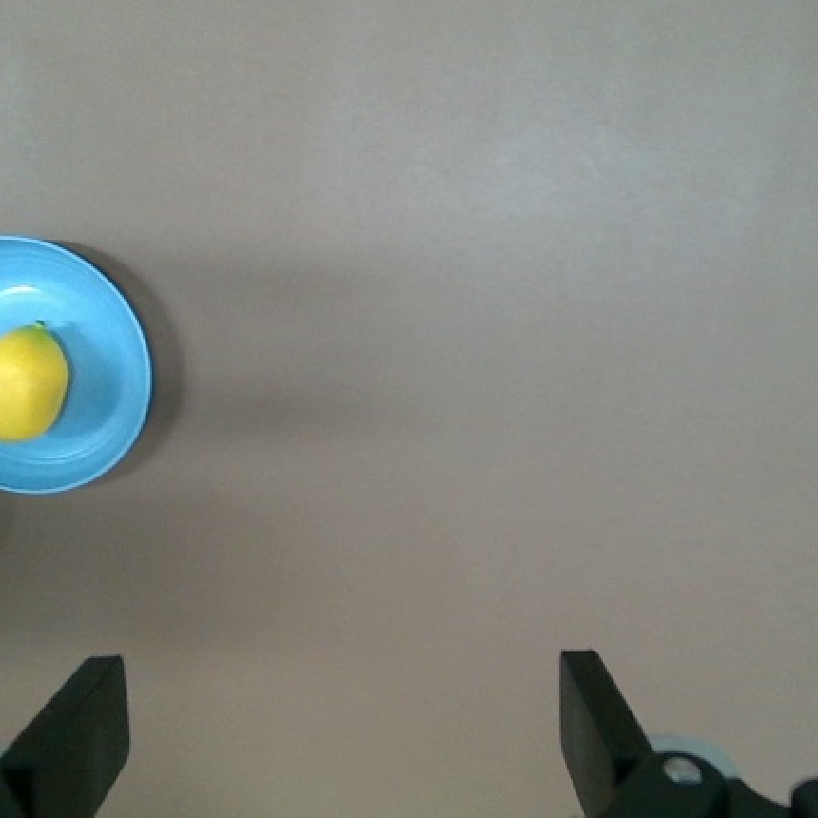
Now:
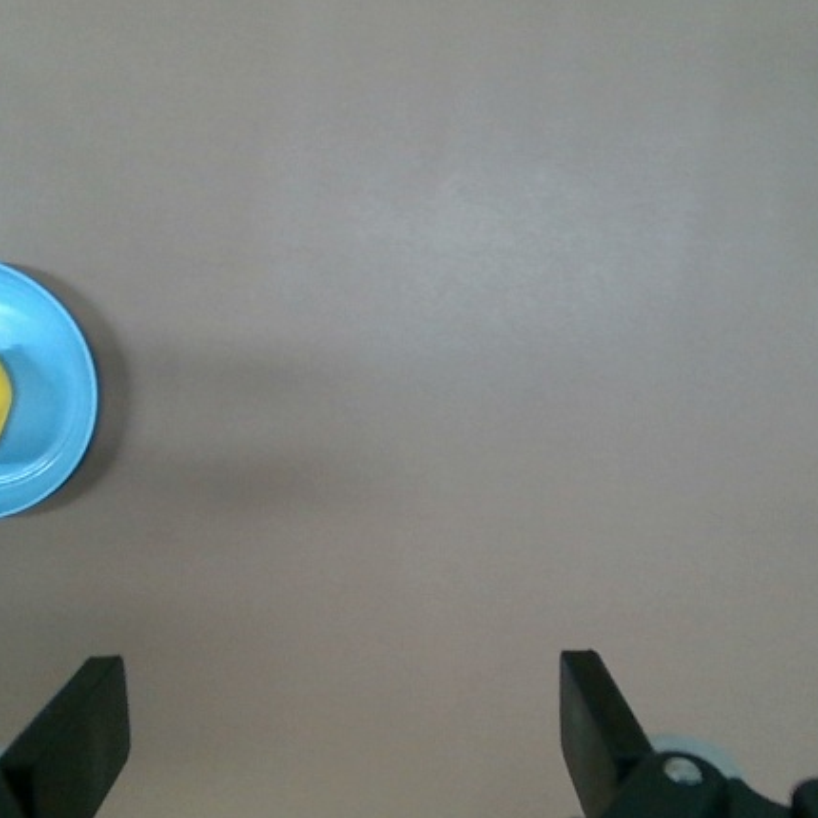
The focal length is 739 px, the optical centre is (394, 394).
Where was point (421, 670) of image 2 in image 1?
[473, 636]
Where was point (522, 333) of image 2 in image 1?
[579, 305]
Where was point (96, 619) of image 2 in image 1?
[158, 584]
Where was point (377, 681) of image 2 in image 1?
[430, 646]
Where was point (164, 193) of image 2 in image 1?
[211, 164]
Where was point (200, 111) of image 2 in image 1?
[246, 77]
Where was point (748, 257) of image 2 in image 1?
out of view
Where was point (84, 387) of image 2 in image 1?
[138, 362]
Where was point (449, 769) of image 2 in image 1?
[500, 729]
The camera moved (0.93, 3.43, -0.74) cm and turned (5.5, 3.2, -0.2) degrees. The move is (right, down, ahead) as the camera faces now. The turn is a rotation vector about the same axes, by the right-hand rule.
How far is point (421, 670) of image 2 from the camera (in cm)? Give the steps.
In image 1: (473, 636)
Lens distortion: small
Corrected for the turn = (473, 636) rotated by (-5.5, -3.2, 0.2) degrees = (433, 716)
Shift in y = 716 − 670 = 46 px
Pixels from centre = 716 − 394 = 322 px
Depth = (focal length × move down − pixels from centre × move ahead) / shift = (739 × 3.43 − 322 × (-0.74)) / 46 = (2534.77 − (-238.28)) / 46 = 2773.05 / 46 = 60.3 cm
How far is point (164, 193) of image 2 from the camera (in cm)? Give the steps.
In image 1: (211, 164)
Lens distortion: small
Corrected for the turn = (211, 164) rotated by (-5.5, -3.2, 0.2) degrees = (172, 236)
Shift in y = 236 − 193 = 43 px
Pixels from centre = 236 − 394 = -158 px
Depth = (focal length × move down − pixels from centre × move ahead) / shift = (739 × 3.43 − (-158) × (-0.74)) / 43 = (2534.77 − 116.92) / 43 = 2417.85 / 43 = 56.2 cm
